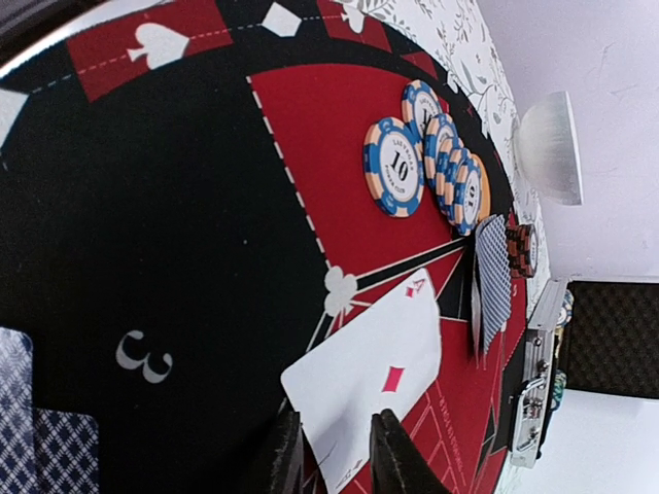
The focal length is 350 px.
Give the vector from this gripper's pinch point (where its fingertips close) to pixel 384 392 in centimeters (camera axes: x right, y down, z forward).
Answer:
(2.0, 0.5, 3.5)

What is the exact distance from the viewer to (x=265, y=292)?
0.293ft

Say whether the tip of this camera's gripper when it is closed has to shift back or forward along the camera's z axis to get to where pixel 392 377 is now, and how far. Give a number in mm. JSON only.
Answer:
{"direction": "forward", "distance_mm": 38}

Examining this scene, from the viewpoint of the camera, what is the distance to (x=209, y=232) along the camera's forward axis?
7.8 centimetres

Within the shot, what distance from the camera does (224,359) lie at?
79 millimetres

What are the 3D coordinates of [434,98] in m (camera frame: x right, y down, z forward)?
(0.051, -0.073, 0.159)

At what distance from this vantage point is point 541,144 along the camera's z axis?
26.8 cm

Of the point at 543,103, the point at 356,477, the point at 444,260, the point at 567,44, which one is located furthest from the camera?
the point at 567,44

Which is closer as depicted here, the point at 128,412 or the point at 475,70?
the point at 128,412

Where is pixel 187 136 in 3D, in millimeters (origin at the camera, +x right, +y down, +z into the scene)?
(-33, -25, 73)

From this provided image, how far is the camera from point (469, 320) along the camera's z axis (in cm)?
19.5

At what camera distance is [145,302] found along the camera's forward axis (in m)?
0.066

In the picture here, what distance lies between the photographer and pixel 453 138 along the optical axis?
157 millimetres

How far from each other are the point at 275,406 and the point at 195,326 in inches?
1.36

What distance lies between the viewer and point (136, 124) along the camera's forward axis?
64 mm

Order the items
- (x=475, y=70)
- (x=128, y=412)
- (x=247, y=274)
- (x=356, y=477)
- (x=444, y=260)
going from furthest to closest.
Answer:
(x=475, y=70) > (x=444, y=260) > (x=356, y=477) > (x=247, y=274) > (x=128, y=412)

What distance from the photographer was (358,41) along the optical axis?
0.395 ft

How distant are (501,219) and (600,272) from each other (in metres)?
0.488

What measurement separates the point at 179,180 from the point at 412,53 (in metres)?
0.135

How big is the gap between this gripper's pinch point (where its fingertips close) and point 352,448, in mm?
31

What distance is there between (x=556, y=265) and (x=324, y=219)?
0.612m

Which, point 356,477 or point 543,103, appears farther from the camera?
point 543,103

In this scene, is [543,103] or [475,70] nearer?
[475,70]

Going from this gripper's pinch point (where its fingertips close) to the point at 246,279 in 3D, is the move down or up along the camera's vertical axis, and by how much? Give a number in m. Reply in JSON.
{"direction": "up", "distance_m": 0.044}

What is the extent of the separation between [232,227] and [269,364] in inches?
1.48

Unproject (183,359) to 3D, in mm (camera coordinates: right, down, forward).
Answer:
(-33, 26, 72)

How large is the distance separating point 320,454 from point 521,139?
0.316 metres
